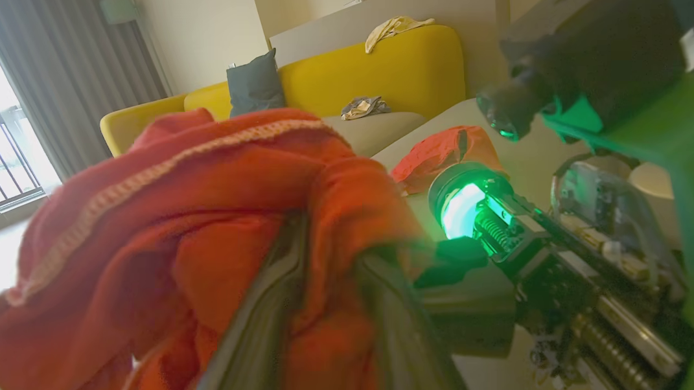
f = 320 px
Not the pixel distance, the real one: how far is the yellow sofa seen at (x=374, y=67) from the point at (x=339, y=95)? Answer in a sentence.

The 3D distance between the yellow sofa seen at (x=374, y=67) and the point at (x=339, y=95) comes to 24 cm.

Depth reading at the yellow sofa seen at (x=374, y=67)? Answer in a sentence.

From the viewpoint of this photo, the yellow sofa seen at (x=374, y=67) is 138 cm away.

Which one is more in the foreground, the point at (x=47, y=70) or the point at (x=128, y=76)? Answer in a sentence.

Of the point at (x=47, y=70) and the point at (x=128, y=76), the shallower in depth is the point at (x=47, y=70).

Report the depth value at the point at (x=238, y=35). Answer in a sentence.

Along the camera's viewing axis, the point at (x=238, y=35) is 222 cm out.

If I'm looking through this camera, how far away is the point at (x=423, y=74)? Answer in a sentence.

The scene depth at the point at (x=423, y=74) is 127 cm.

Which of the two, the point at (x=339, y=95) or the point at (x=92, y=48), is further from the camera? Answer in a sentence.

As for the point at (x=339, y=95) and the point at (x=92, y=48), the farther away is the point at (x=92, y=48).

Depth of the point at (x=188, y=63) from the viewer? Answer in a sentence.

From the lens, the point at (x=188, y=63) is about 273 cm away.

